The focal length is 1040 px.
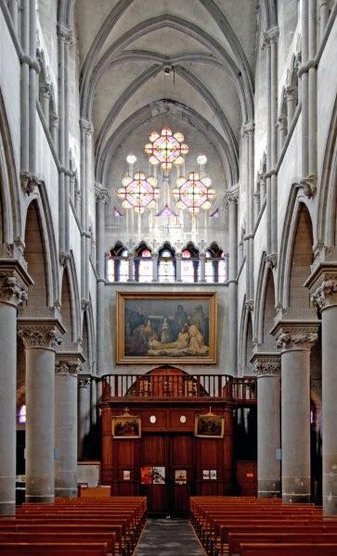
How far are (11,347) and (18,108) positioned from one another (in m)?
5.29

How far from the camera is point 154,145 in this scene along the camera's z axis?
5022 centimetres

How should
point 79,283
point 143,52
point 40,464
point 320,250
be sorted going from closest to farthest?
point 320,250
point 40,464
point 79,283
point 143,52

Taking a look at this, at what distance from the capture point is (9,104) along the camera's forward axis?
21.0 metres

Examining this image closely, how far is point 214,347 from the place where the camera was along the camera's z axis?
47.2 meters

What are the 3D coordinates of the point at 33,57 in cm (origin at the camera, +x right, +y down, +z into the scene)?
(-307, -503, 2377)

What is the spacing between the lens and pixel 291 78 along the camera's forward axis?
1139 inches

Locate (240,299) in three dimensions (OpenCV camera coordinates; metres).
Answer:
(3.15, 0.95, 45.25)

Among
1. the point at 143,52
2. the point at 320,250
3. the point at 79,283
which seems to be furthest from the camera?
the point at 143,52

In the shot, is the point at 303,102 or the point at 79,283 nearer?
the point at 303,102

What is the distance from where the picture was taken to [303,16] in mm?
24750

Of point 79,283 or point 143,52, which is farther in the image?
point 143,52

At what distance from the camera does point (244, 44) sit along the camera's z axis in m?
39.2

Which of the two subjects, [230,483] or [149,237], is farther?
[149,237]

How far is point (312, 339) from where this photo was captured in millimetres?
28062

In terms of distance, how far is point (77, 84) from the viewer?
127 feet

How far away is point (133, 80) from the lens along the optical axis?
46125mm

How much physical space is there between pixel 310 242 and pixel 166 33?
1811cm

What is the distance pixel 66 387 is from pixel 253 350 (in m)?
6.59

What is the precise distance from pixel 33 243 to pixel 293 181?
22.8 ft

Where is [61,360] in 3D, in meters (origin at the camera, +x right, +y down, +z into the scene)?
(-3.51, 2.70, 34.19)

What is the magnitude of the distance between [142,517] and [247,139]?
1593 cm

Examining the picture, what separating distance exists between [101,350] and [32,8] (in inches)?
966
